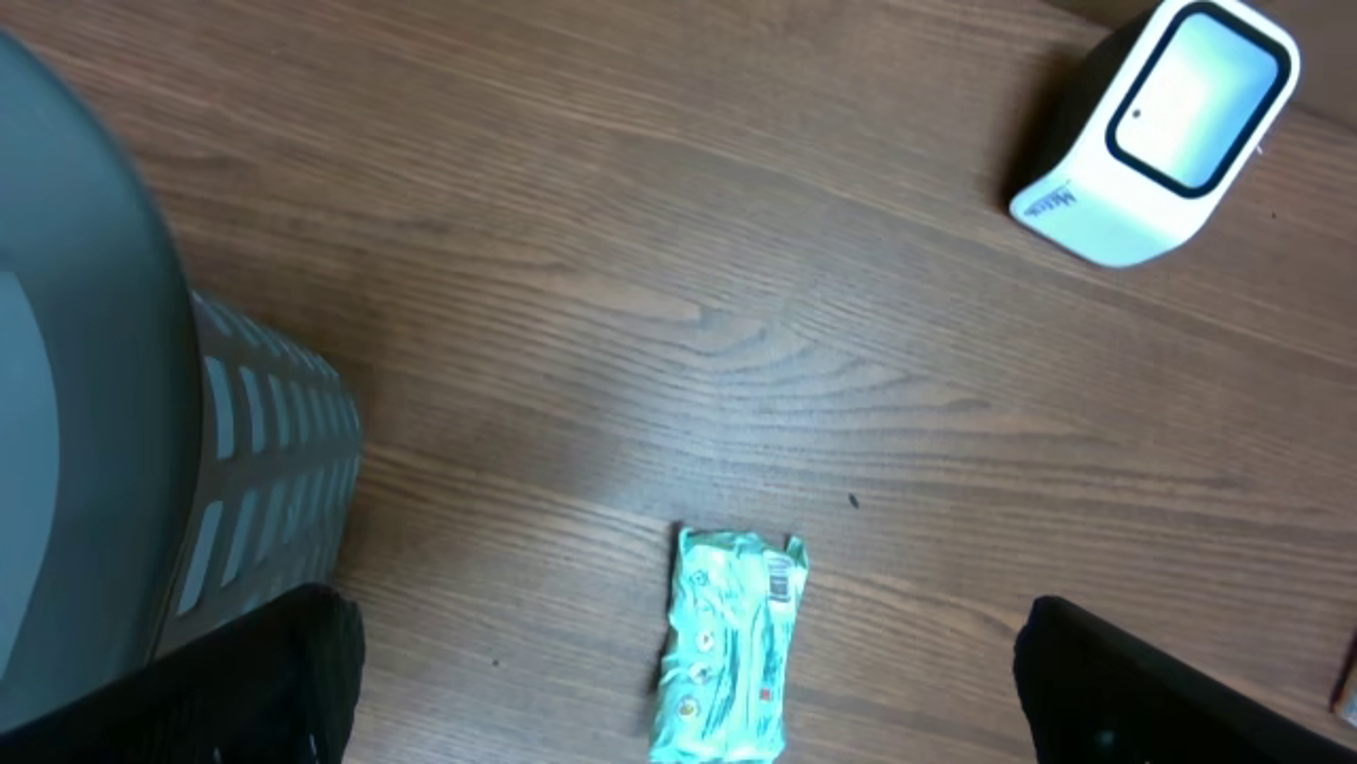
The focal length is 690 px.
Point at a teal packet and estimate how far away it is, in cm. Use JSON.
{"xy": [736, 576], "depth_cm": 37.1}
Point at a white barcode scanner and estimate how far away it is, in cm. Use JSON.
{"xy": [1184, 83], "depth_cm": 35.7}
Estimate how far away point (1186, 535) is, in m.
0.44
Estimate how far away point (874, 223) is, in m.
0.41
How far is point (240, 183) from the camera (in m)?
0.36
